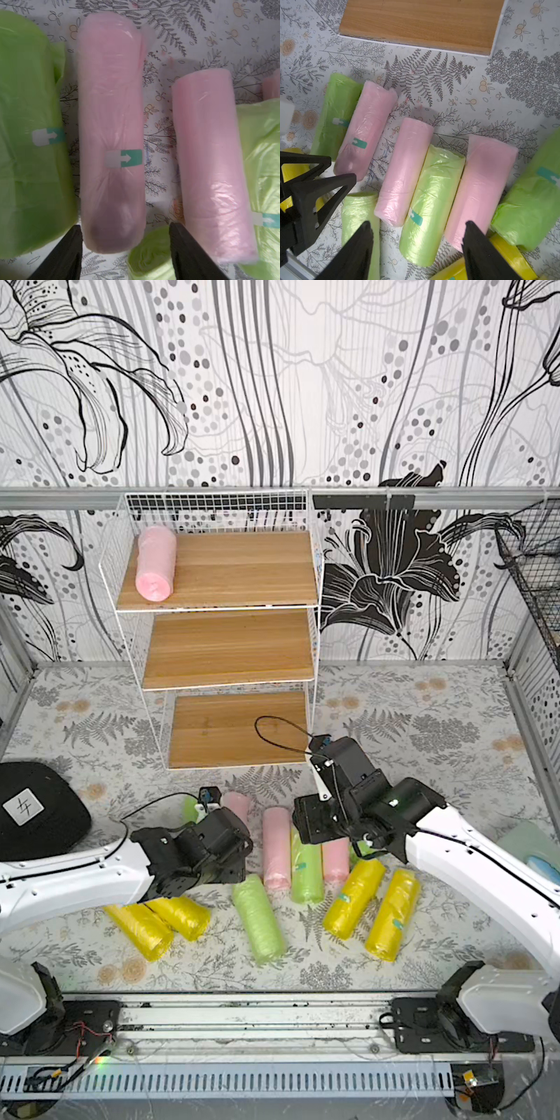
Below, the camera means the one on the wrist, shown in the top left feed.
Q: Find: distance between gripper tips and the stickered pink roll at (111, 126). Give it in m. A rough figure will do. Format: JSON
A: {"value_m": 0.06}
Q: the 3d offset from hand to the green roll at (16, 136) in hand frame
Give it in m. A rough figure will do. Format: JSON Positive means left and down and forward.
A: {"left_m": 0.06, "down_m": -0.05, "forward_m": 0.02}
